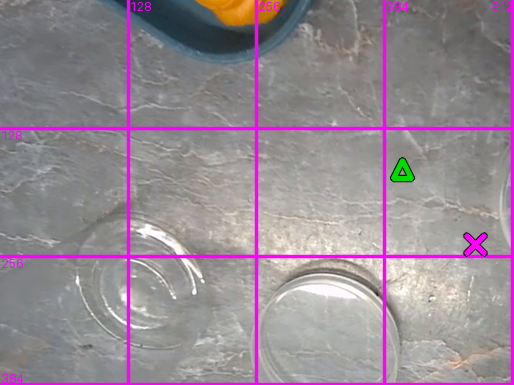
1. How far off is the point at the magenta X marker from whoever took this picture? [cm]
18.6
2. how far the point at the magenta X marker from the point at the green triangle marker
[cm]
4.1
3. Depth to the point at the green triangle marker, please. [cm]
18.8
